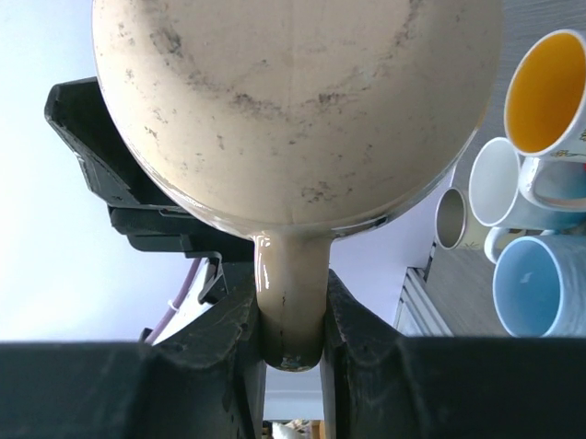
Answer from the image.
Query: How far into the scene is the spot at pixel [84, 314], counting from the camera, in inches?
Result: 32.9
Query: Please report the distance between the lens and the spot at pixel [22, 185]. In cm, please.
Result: 72.4
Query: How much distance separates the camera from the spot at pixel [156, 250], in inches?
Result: 12.6
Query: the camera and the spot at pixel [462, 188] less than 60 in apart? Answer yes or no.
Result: yes
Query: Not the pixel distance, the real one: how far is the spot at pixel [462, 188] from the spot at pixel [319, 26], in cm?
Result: 61.9
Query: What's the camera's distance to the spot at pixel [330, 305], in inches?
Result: 3.9
